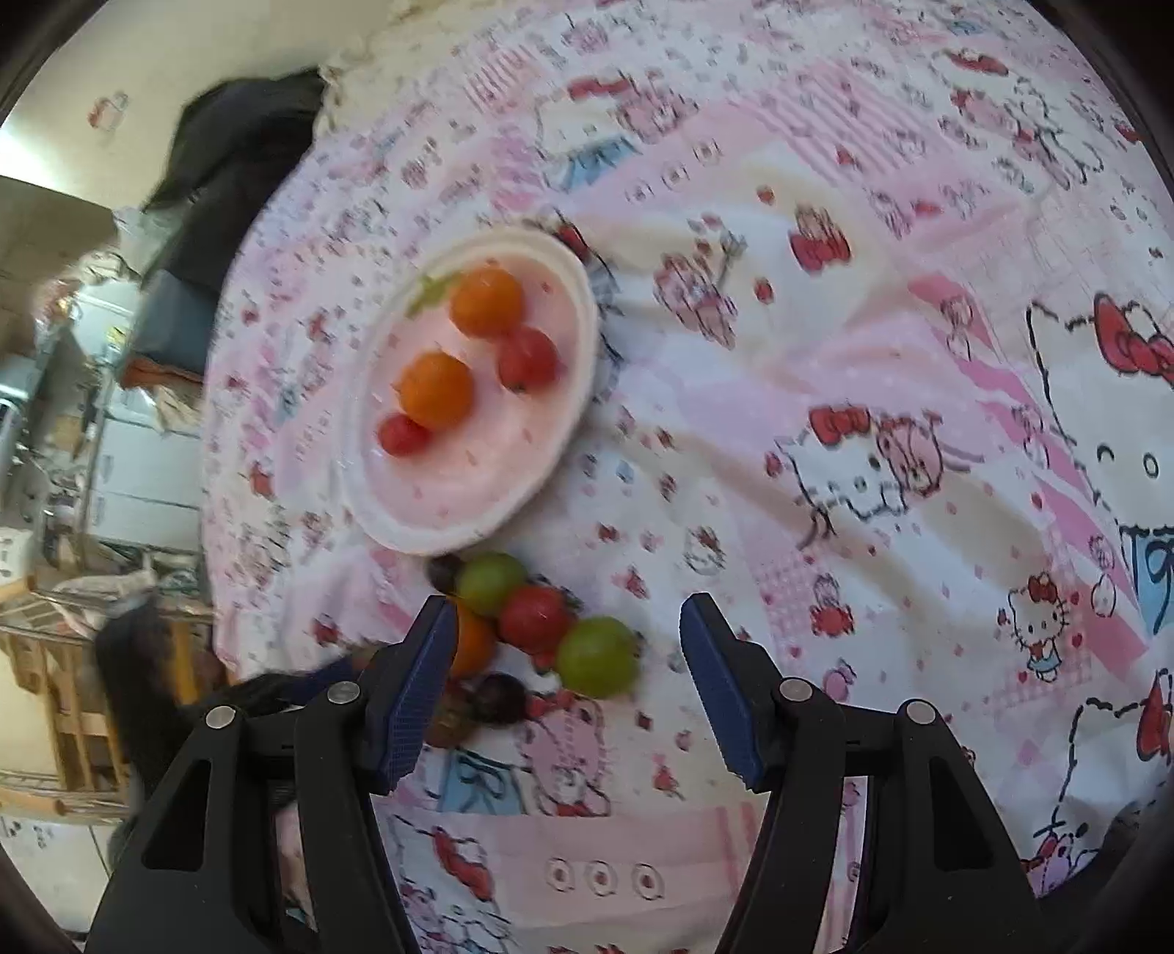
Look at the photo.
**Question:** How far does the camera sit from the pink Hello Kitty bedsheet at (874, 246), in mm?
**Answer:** around 132 mm

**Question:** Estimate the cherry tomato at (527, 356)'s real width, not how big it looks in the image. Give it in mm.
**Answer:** around 31 mm

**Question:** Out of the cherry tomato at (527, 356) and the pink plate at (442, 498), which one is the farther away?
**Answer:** the pink plate

